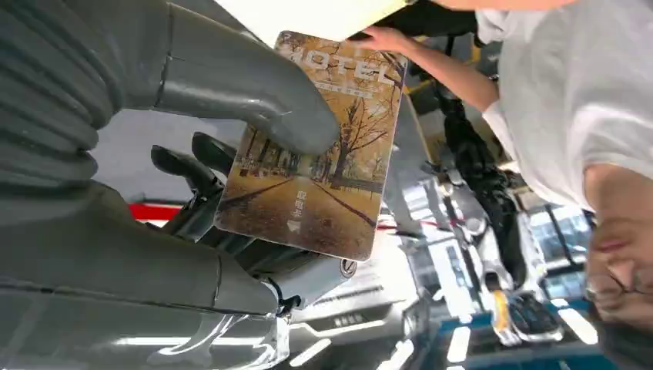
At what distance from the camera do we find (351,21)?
1.698 feet

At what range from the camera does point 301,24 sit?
0.49 meters

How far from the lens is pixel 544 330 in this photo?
1.78 meters

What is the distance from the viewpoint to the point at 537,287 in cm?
177.1

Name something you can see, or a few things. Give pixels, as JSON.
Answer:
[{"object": "card", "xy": [326, 158]}]

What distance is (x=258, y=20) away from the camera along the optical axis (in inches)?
18.24
